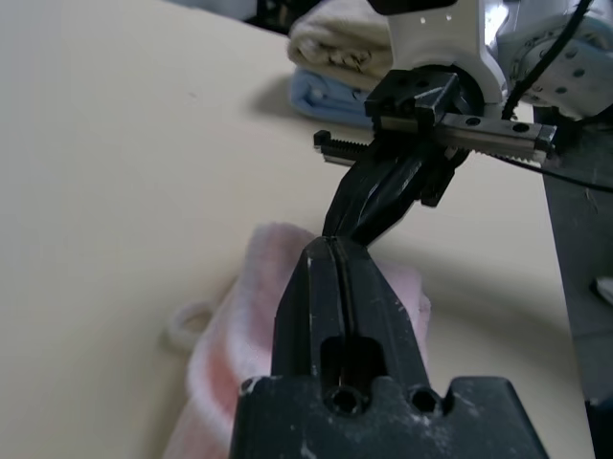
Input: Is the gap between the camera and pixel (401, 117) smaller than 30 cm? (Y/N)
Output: Y
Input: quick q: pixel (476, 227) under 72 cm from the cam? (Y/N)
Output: Y
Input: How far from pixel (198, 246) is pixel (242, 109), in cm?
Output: 22
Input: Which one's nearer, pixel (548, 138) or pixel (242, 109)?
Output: pixel (548, 138)
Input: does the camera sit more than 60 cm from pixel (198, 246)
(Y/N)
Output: N
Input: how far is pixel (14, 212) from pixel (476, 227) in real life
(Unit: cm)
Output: 37
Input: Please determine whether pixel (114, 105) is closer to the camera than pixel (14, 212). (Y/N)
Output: N
